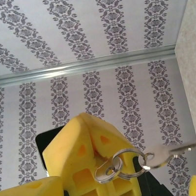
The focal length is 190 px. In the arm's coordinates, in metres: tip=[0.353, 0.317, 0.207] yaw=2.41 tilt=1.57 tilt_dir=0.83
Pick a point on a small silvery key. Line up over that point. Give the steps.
Small silvery key: at (107, 169)
Where the gripper would land: (126, 185)
Offset right in the picture ~ -0.003 m
Offset up in the picture ~ -0.010 m (as if seen from straight overhead; perspective puts the point's pixel above the landing spot)
Picture right, in the arm's axes = (cos(yaw), sin(yaw)) = (cos(2.41), sin(2.41)) = (-0.744, 0.668)
Picture up, in the arm's axes = (-sin(yaw), cos(yaw)) = (-0.668, -0.744)
Move = offset right * picture right + offset up * picture up = -0.003 * (-0.744, 0.668) + (-0.010) * (-0.668, -0.744) = (0.009, 0.005) m
Goal = tip + move = (0.353, 0.317) + (0.009, 0.005) = (0.362, 0.322) m
Length of the move = sqrt(0.009**2 + 0.005**2) = 0.010 m
Lined up to begin with (within 0.02 m)? 0.010 < 0.02, so yes
